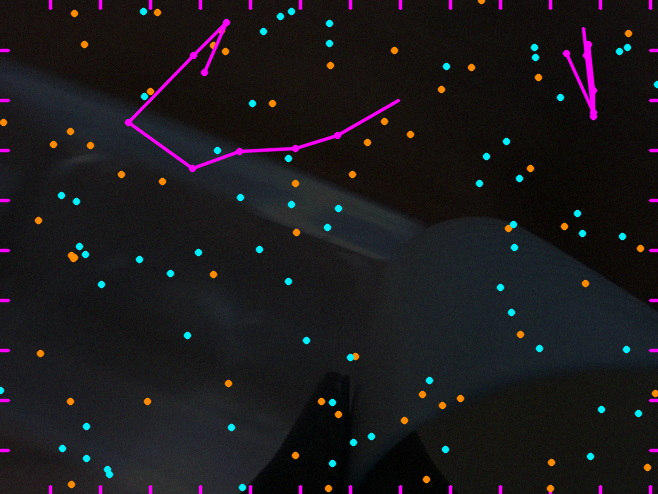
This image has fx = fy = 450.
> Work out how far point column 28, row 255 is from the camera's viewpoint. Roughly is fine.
about 361 millimeters
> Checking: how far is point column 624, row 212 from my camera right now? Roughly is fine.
about 350 millimeters
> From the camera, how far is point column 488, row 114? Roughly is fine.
about 367 millimeters
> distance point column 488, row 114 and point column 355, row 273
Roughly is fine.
about 175 millimeters
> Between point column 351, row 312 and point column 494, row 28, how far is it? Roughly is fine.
about 275 millimeters
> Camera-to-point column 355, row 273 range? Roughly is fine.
about 349 millimeters
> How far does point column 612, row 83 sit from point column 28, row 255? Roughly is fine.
about 504 millimeters
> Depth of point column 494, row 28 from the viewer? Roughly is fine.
about 379 millimeters
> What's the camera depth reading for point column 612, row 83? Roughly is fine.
about 367 millimeters
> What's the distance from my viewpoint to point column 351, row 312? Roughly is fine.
about 345 millimeters
